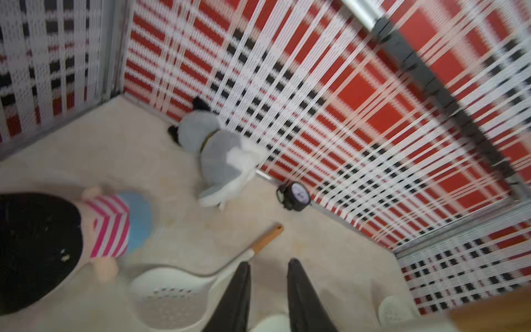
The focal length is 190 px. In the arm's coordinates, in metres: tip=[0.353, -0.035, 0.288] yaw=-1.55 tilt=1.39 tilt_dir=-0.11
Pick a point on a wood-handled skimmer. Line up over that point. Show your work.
Wood-handled skimmer: pixel (169, 290)
Where the gripper would land: below the image
Error right in the image ≈ 0.002 m
Error up in the image ≈ 0.069 m
Image right, in the arm's axes = (cos(yaw), sin(yaw)) = (cos(-1.55), sin(-1.55)) = (0.021, -1.000)
Image up, in the arm's axes = (-sin(yaw), cos(yaw)) = (1.000, 0.021)
Move = error right × image right + error up × image up = 0.002 × (0.021, -1.000) + 0.069 × (1.000, 0.021) = (0.069, -0.001) m
Target = tip + move = (0.353, -0.035) + (0.069, -0.001) = (0.422, -0.036) m
Length of the move = √(0.069² + (-0.001)²) = 0.069 m
Lined up before the move (within 0.02 m)? 0.069 ≥ 0.02, so no
